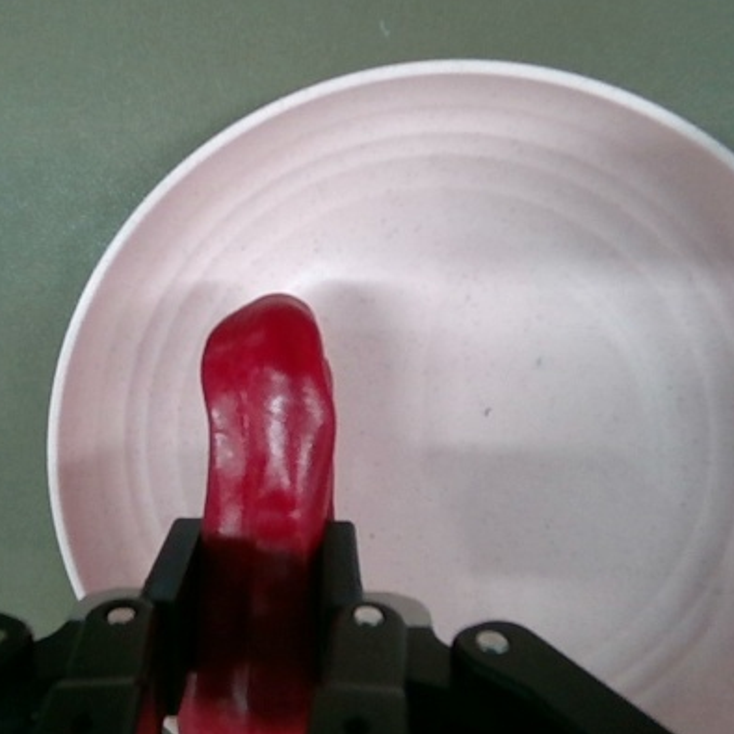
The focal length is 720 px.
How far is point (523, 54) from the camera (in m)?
0.183
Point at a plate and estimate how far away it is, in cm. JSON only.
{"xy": [608, 393], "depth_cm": 18.7}
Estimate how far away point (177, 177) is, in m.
0.167
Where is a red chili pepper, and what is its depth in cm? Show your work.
Position in the image: (266, 374)
Endpoints: (203, 523), (322, 531)
Size in pixels = √((322 − 203)² + (531 − 523)²) = 119 px
True size ≈ 2.3 cm
Depth = focal length × true size / size in pixels = 720 × 2.3 / 119 = 13.9 cm
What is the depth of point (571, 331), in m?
0.186
